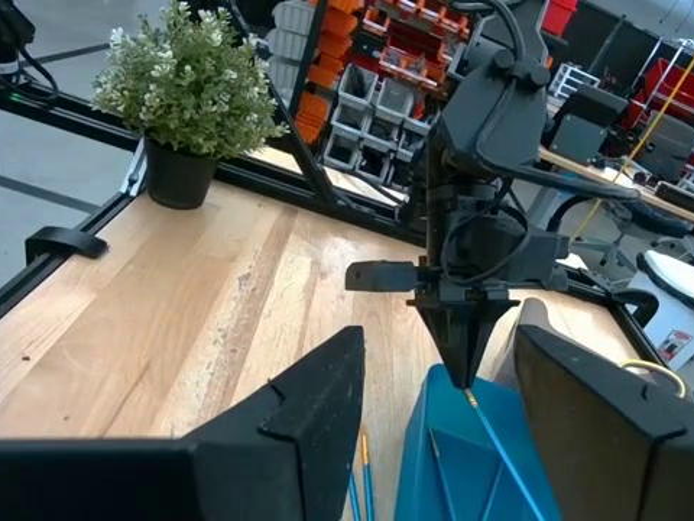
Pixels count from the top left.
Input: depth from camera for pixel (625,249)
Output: 321.5 cm
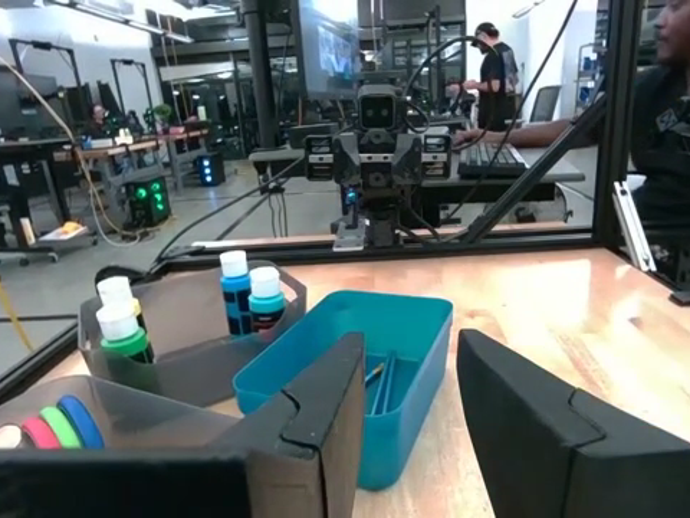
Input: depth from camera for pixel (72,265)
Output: 388.7 cm
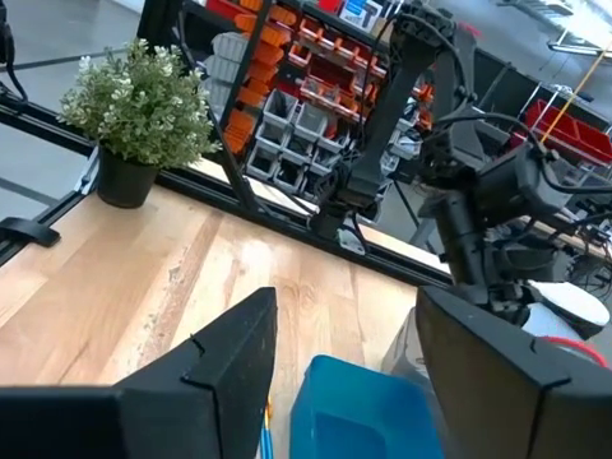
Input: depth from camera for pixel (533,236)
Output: 42.9 cm
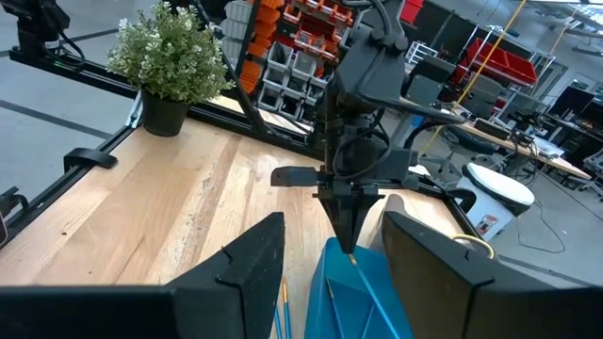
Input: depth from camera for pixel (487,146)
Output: 310.8 cm
